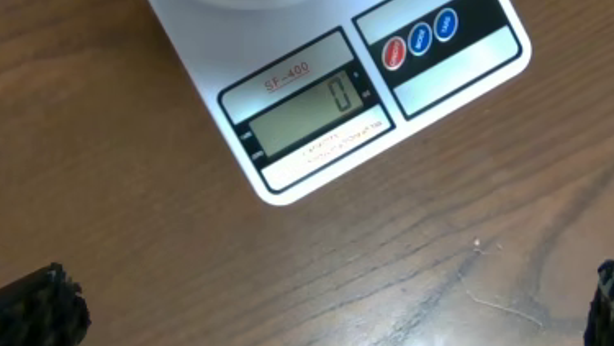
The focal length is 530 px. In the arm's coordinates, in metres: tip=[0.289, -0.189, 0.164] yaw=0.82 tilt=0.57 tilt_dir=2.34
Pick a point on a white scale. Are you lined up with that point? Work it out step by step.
White scale: at (347, 43)
Spot straight below the gripper: (326, 225)
Gap right in the image: about 0.009 m
Gap up in the image: about 0.086 m
Image right, in the arm's axes = (cos(yaw), sin(yaw)) = (cos(0.82), sin(0.82)) = (0.682, 0.731)
Image up, in the arm's axes = (-sin(yaw), cos(yaw)) = (-0.731, 0.682)
Move = gap right * image right + gap up * image up = 0.009 * (0.682, 0.731) + 0.086 * (-0.731, 0.682) = (-0.057, 0.065) m
Target = tip + move = (0.289, -0.189) + (-0.057, 0.065) = (0.232, -0.124) m
Length of the move = sqrt((-0.057)^2 + 0.065^2) = 0.086 m
Lined up (within 0.02 m)? 0.086 >= 0.02, so no
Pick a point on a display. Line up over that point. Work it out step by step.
Display: at (329, 100)
Spot straight below the gripper: (326, 225)
Gap right in the image: about 0.001 m
Gap up in the image: about 0.059 m
Image right, in the arm's axes = (cos(yaw), sin(yaw)) = (cos(0.82), sin(0.82)) = (0.682, 0.731)
Image up, in the arm's axes = (-sin(yaw), cos(yaw)) = (-0.731, 0.682)
Move = gap right * image right + gap up * image up = 0.001 * (0.682, 0.731) + 0.059 * (-0.731, 0.682) = (-0.042, 0.041) m
Target = tip + move = (0.289, -0.189) + (-0.042, 0.041) = (0.247, -0.148) m
Length of the move = sqrt((-0.042)^2 + 0.041^2) = 0.059 m
Lined up before the move (within 0.02 m)? 0.059 >= 0.02, so no
